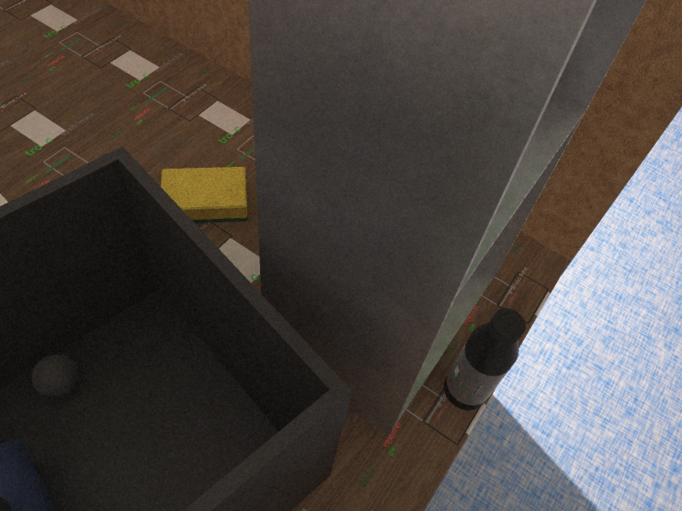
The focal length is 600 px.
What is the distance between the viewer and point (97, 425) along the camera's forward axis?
60.6cm

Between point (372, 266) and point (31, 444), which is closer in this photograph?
point (372, 266)

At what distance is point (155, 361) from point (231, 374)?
0.084m

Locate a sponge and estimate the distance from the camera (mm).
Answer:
(208,192), 754 mm

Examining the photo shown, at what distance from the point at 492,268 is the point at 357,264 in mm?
353

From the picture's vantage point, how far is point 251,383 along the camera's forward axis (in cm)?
59.5

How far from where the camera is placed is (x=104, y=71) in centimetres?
91.1

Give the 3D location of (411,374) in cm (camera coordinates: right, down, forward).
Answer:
(5.9, 10.0, 50.3)

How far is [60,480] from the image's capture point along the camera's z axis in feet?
1.883

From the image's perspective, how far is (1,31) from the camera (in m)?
0.944

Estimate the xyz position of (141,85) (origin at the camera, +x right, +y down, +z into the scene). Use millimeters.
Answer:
(-299, -255, 900)

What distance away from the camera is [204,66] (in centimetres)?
93.7

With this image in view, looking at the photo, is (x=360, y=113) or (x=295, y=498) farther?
(x=295, y=498)

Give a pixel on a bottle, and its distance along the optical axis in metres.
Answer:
(484, 359), 0.563 metres

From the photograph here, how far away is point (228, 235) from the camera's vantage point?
0.757 meters

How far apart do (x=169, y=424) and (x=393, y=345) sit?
27.0cm

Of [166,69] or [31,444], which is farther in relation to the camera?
[166,69]

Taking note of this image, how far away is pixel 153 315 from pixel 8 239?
0.210 metres

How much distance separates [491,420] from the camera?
52.28 inches
